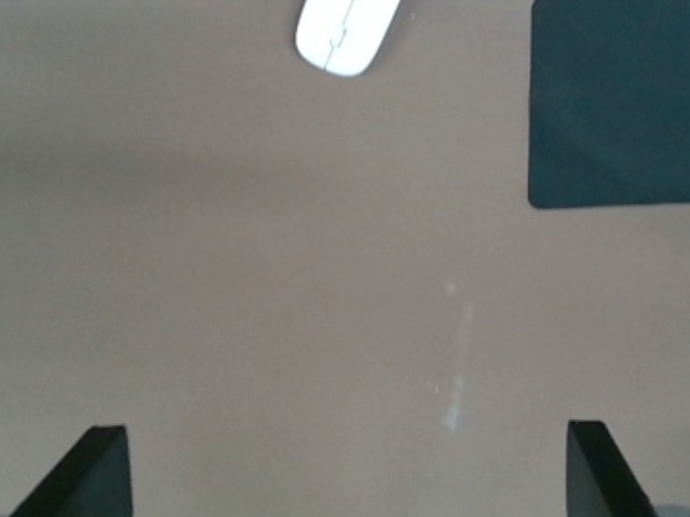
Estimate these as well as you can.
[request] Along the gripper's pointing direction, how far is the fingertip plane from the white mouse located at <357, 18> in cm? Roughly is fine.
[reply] 36 cm
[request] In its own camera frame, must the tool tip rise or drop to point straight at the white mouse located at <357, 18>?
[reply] up
